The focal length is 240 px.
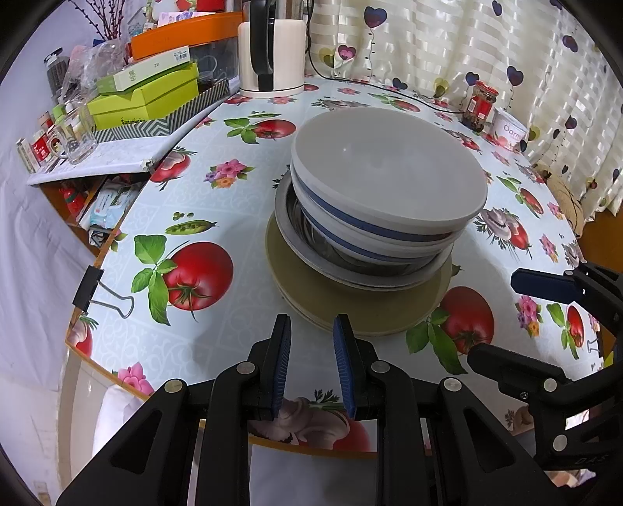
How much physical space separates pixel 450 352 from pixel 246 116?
42.7cm

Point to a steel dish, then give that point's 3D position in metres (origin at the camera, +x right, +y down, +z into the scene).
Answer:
(296,234), at (-0.008, -0.016, 0.140)

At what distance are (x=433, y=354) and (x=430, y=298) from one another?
4.9 cm

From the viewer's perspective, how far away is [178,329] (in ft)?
0.531

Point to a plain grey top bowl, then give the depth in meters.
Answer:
(390,164), 0.135 meters

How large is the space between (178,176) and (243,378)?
27.4 centimetres

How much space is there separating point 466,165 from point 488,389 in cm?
18.0

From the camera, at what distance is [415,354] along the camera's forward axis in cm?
16.1

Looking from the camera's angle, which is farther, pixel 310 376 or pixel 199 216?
pixel 199 216

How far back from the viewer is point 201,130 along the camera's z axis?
1.033 feet

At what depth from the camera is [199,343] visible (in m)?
0.158

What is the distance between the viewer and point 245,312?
174 mm

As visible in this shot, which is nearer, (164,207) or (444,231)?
(444,231)

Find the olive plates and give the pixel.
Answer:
(351, 312)

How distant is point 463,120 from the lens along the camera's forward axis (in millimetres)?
432

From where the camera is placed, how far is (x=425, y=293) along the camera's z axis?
0.154 meters

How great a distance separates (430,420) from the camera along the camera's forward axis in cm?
6.1

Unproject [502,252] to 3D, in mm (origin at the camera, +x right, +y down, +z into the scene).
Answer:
(232, -10, 221)

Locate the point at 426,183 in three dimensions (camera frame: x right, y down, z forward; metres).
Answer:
(0.067, -0.045, 0.120)

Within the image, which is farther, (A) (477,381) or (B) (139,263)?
(B) (139,263)
